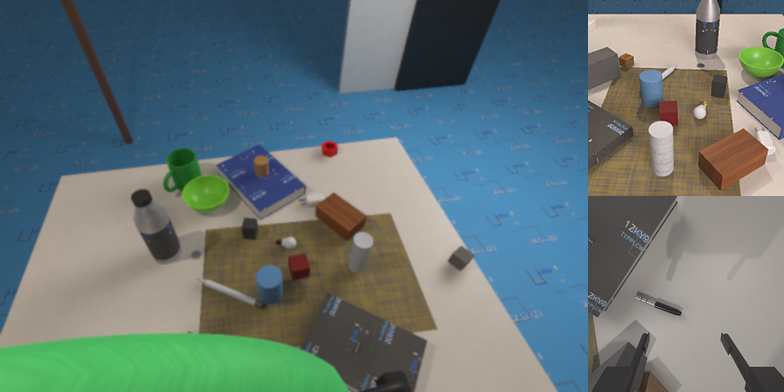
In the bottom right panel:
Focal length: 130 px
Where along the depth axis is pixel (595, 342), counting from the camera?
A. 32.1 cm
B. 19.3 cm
B
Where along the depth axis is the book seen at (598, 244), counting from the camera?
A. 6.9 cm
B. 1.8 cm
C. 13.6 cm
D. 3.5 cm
C
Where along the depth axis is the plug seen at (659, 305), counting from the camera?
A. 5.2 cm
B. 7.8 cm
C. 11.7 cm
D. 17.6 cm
D
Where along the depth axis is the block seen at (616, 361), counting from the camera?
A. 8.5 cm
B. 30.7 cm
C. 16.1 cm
C
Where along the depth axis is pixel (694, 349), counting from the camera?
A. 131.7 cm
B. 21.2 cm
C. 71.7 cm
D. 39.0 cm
B
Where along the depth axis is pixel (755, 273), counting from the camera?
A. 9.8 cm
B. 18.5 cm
B
